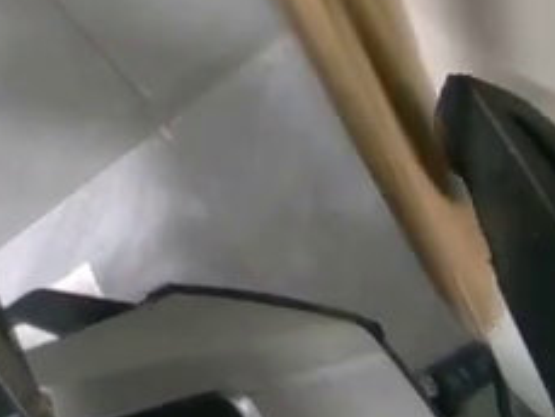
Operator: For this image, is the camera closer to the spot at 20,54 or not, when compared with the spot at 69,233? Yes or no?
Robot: yes
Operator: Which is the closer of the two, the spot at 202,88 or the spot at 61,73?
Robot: the spot at 61,73
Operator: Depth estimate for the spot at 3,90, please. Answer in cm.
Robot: 72.0 centimetres
